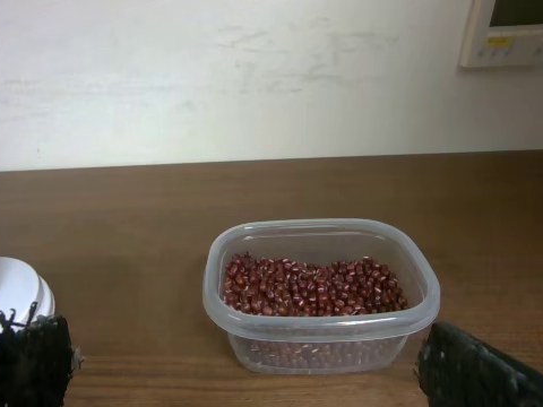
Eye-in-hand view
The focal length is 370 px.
**Question:** I want to know how far the surface at 204,39 is from the camera.
**Answer:** 53.2 centimeters.

**Question:** the depth at the surface at 506,228?
**Answer:** 44.4 centimeters.

**Question:** Is the surface at 208,211 at a shallower depth than the surface at 517,158? (Y/N)
**Answer:** Y.

